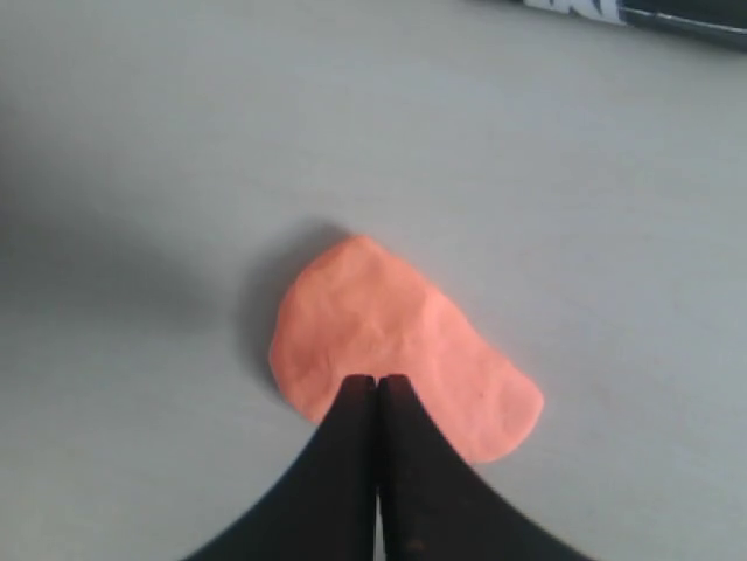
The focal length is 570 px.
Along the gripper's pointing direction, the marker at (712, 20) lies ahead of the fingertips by 4.1 centimetres.
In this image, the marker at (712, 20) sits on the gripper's right.
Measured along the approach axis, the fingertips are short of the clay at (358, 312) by 3.0 centimetres.
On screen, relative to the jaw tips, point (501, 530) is lower.
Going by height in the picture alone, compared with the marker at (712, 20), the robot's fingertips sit lower.
